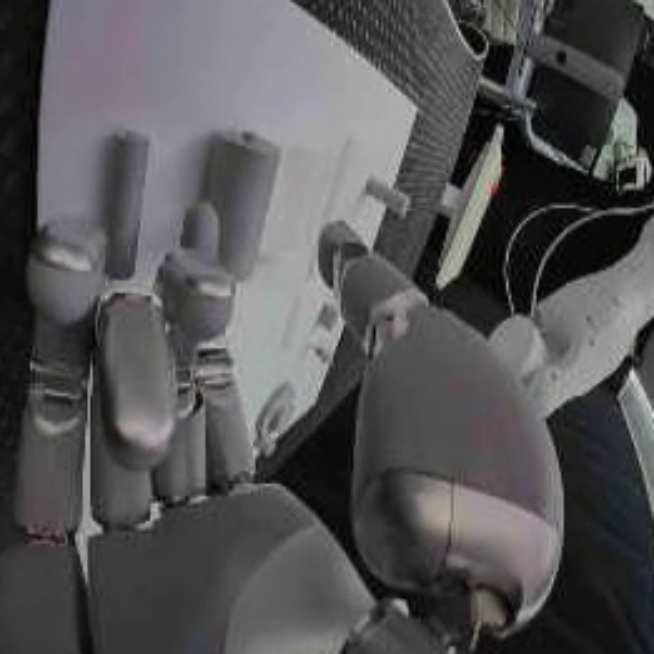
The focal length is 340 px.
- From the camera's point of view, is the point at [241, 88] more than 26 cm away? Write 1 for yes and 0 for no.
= 0
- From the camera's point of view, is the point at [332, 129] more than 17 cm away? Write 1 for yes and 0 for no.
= 1
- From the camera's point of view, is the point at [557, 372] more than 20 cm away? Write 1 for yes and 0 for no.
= 1
